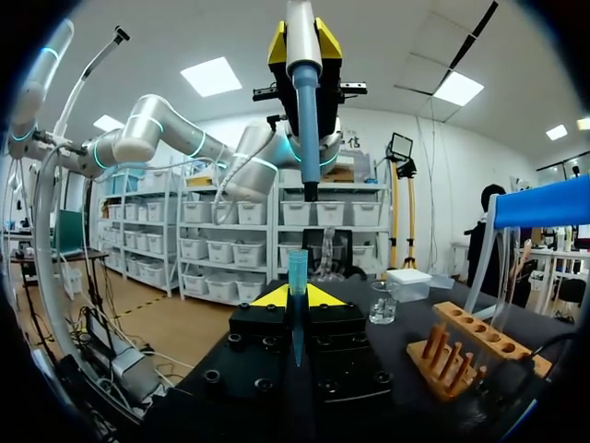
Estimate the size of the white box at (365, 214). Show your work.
Actual size ≈ 22.3 cm
Endpoints: (365, 202), (365, 225)
Size in the image = 225 - 202 = 23 px
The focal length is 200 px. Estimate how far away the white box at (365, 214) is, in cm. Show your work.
Depth = focal length × actual size / size in the image = 200 × 22.3 / 23 = 193.9 cm
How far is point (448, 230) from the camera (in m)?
2.135
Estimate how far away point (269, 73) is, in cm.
175.9
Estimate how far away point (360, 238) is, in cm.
216.7
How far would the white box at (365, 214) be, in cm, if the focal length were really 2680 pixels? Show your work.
Depth = focal length × actual size / size in the image = 2680 × 22.3 / 23 = 2598.4 cm
